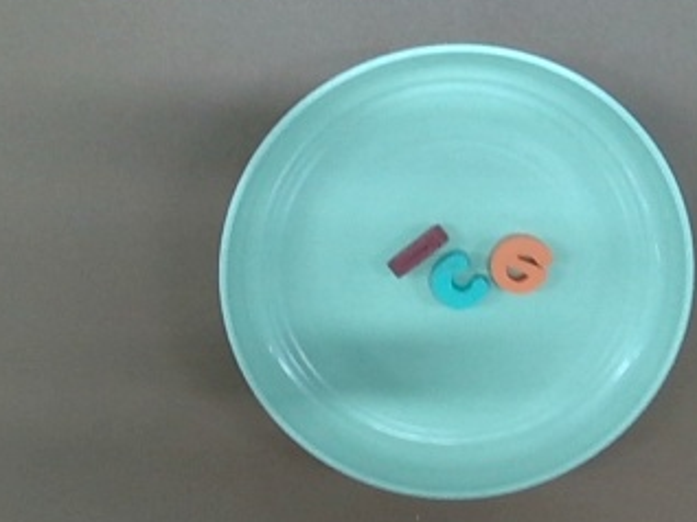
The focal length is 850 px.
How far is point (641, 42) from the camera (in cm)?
34.3
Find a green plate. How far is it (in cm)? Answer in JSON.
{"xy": [428, 400], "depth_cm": 38.9}
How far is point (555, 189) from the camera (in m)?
0.358
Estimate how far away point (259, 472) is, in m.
0.407
